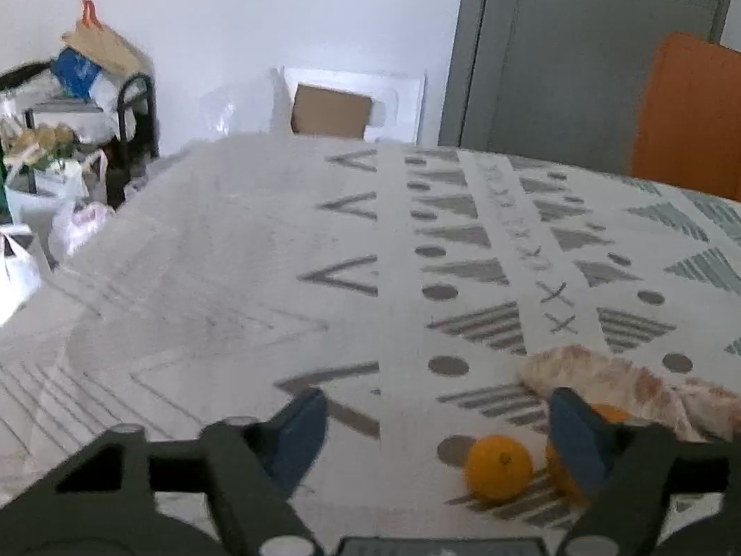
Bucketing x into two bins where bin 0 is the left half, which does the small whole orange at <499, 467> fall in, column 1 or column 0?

column 1

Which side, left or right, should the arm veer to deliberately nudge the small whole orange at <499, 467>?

right

